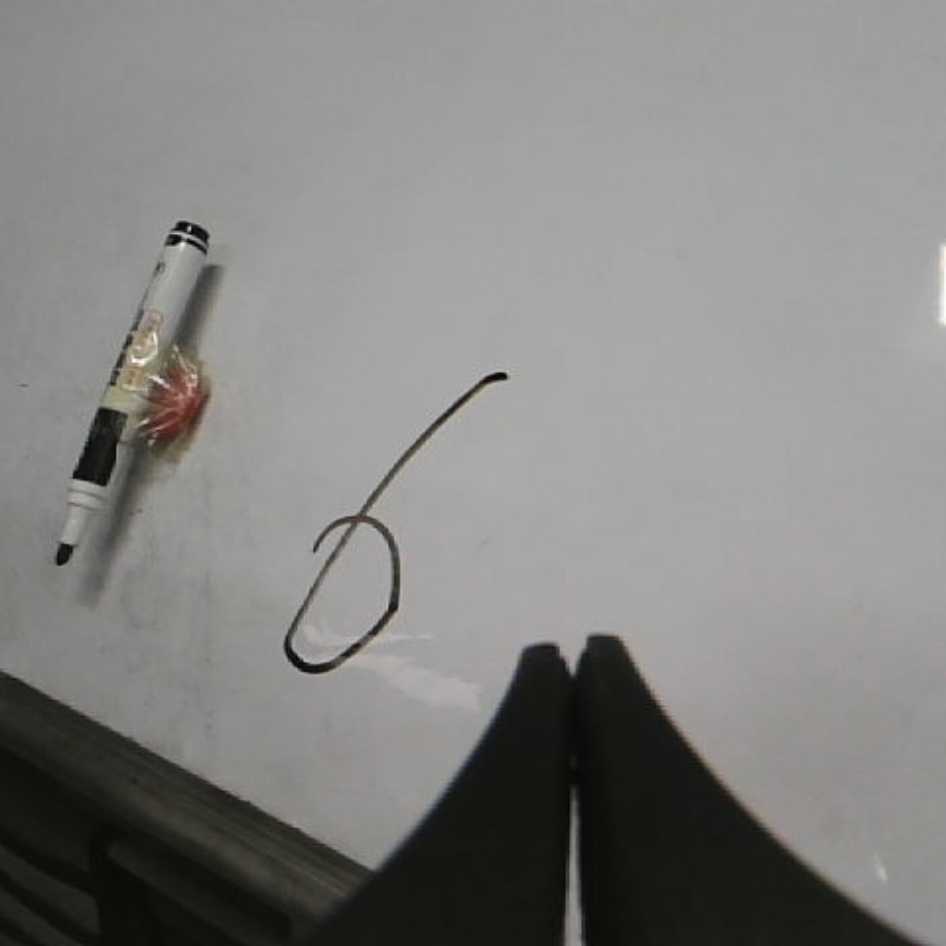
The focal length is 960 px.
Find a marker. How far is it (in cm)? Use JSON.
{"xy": [174, 280], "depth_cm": 38.5}
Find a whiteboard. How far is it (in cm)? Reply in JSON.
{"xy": [883, 540], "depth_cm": 25.6}
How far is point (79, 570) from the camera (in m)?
0.38
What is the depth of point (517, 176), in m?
0.36
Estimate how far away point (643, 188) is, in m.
0.33
